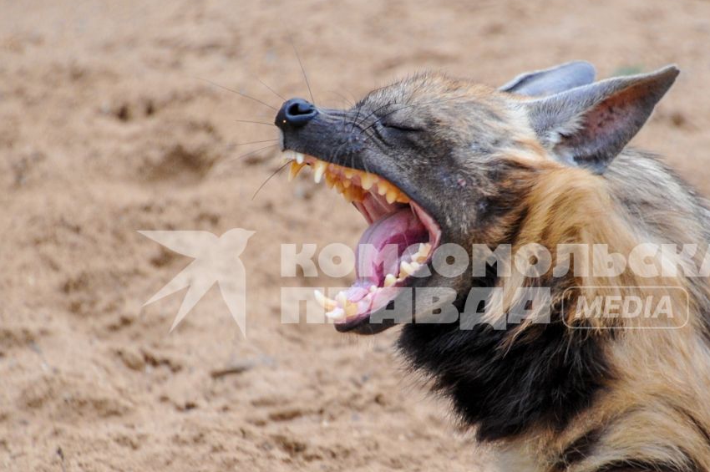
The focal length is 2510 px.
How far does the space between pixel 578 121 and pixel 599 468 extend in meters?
0.97

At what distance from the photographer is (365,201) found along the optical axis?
7.61m

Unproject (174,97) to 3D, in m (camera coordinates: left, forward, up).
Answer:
(0.86, 12.11, 0.67)

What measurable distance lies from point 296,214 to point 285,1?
101 inches

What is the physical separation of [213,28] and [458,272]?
6429 millimetres

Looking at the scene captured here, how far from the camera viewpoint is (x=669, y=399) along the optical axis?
21.7 ft

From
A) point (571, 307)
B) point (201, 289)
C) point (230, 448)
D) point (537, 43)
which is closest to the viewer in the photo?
point (571, 307)

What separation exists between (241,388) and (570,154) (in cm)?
288

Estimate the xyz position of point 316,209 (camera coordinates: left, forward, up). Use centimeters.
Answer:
(17, 1131, 12)

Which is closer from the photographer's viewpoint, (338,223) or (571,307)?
(571,307)

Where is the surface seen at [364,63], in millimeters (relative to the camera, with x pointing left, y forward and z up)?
(-48, 12543, 863)

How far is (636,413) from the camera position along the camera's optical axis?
261 inches

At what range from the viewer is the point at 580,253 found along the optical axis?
263 inches

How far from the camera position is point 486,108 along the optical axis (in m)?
7.14

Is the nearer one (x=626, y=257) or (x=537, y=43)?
(x=626, y=257)

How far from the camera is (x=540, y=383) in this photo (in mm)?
6784

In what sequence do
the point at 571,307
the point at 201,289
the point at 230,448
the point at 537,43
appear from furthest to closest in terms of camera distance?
the point at 537,43 → the point at 201,289 → the point at 230,448 → the point at 571,307

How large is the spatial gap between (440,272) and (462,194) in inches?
8.8

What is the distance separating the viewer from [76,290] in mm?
10300

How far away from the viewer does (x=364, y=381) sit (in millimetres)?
9739

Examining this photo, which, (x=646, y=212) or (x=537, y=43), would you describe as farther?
(x=537, y=43)

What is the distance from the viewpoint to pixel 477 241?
6845 millimetres

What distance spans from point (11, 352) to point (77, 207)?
1462 millimetres
